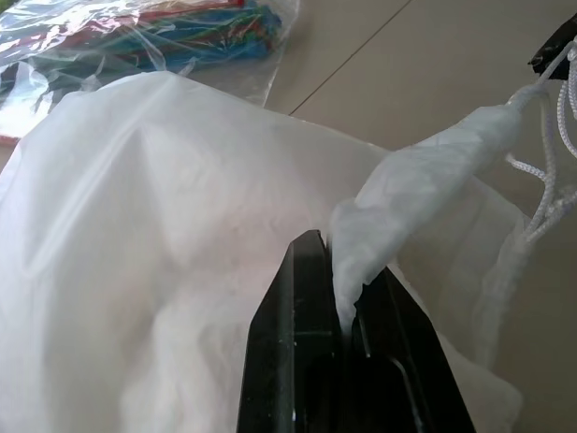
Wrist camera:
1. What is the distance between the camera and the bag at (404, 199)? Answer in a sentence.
The depth of the bag at (404, 199) is 7.6 cm.
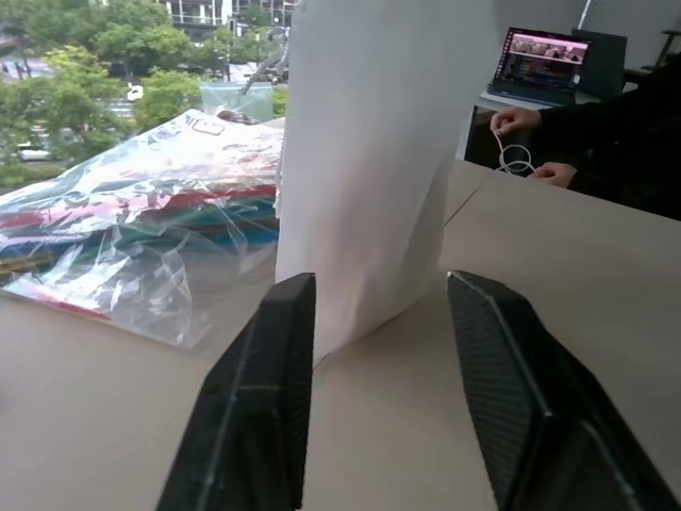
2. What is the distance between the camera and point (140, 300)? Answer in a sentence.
The depth of point (140, 300) is 28.6 cm.
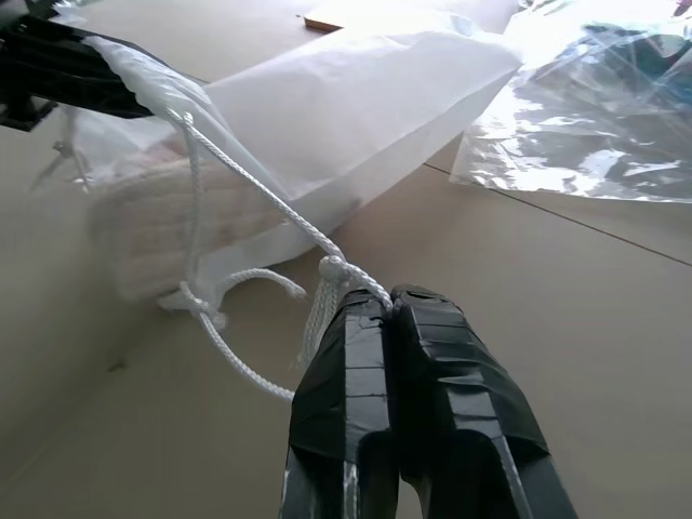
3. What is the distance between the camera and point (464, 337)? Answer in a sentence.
The depth of point (464, 337) is 6.8 cm.
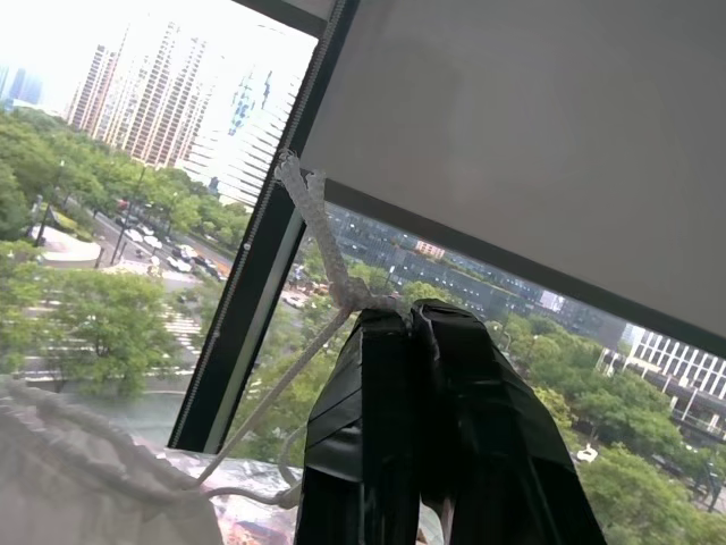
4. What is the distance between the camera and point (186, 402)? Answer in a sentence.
The depth of point (186, 402) is 63.0 cm.
